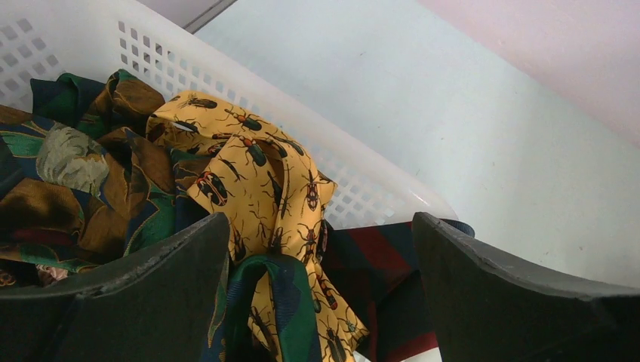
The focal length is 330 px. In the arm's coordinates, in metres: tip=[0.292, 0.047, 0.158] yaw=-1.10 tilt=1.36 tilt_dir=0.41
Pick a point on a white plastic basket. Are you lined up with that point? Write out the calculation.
White plastic basket: pixel (85, 38)
Going straight down, the gripper lands at: (291, 252)
Offset right in the image ~ -0.158 m
Offset up in the image ~ 0.150 m
Image right, in the arm's axes = (cos(yaw), sin(yaw)) = (cos(-1.10), sin(-1.10)) = (0.454, -0.891)
Image up, in the arm's axes = (-sin(yaw), cos(yaw)) = (0.891, 0.454)
Move = offset right * image right + offset up * image up = -0.158 * (0.454, -0.891) + 0.150 * (0.891, 0.454) = (0.062, 0.209) m
New position = tip + move = (0.292, 0.047) + (0.062, 0.209) = (0.354, 0.256) m
Distance to move = sqrt(0.062**2 + 0.209**2) = 0.218 m
Lined up (within 0.02 m)? 0.218 >= 0.02, so no
